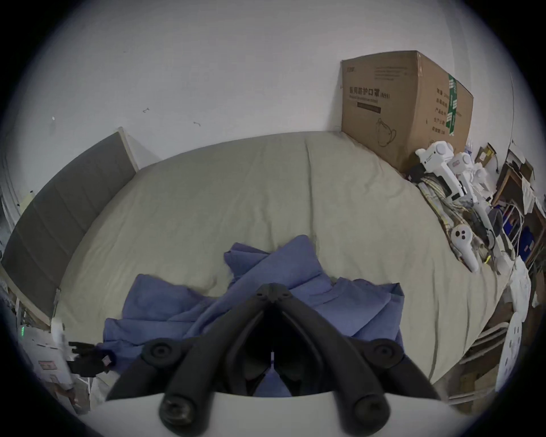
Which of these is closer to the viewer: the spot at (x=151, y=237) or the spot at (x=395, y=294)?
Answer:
spot at (x=395, y=294)
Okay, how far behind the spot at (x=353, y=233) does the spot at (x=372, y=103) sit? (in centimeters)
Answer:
22.8
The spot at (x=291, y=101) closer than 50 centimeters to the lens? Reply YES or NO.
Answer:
NO.
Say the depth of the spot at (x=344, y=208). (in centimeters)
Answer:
36.4
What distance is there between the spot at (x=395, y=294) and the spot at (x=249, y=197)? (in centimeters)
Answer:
39.6
